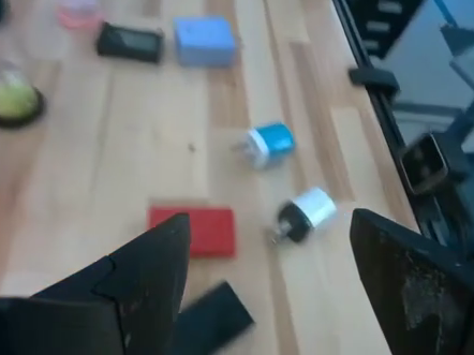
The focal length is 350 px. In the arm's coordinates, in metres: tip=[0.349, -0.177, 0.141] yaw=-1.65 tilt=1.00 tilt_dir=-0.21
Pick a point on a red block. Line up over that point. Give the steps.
Red block: at (213, 242)
Spot straight below the gripper: (219, 323)
Gap right in the image ~ -0.007 m
Gap up in the image ~ 0.053 m
Image right, in the arm's axes = (cos(yaw), sin(yaw)) = (cos(-1.65), sin(-1.65)) = (-0.079, -0.997)
Image up, in the arm's axes = (-sin(yaw), cos(yaw)) = (0.997, -0.079)
Move = gap right * image right + gap up * image up = -0.007 * (-0.079, -0.997) + 0.053 * (0.997, -0.079) = (0.053, 0.003) m
Goal = tip + move = (0.349, -0.177) + (0.053, 0.003) = (0.402, -0.174) m
Length of the move = sqrt(0.053**2 + 0.003**2) = 0.053 m
Lined up before moving (within 0.02 m)? 0.053 >= 0.02, so no
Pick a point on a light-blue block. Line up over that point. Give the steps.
Light-blue block: at (204, 38)
Spot straight below the gripper: (219, 323)
Gap right in the image ~ -0.030 m
Gap up in the image ~ 0.260 m
Image right, in the arm's axes = (cos(yaw), sin(yaw)) = (cos(-1.65), sin(-1.65)) = (-0.079, -0.997)
Image up, in the arm's axes = (-sin(yaw), cos(yaw)) = (0.997, -0.079)
Move = gap right * image right + gap up * image up = -0.030 * (-0.079, -0.997) + 0.260 * (0.997, -0.079) = (0.262, 0.009) m
Goal = tip + move = (0.349, -0.177) + (0.262, 0.009) = (0.611, -0.168) m
Length of the move = sqrt(0.262**2 + 0.009**2) = 0.262 m
Lined up before moving (within 0.02 m)? 0.262 >= 0.02, so no
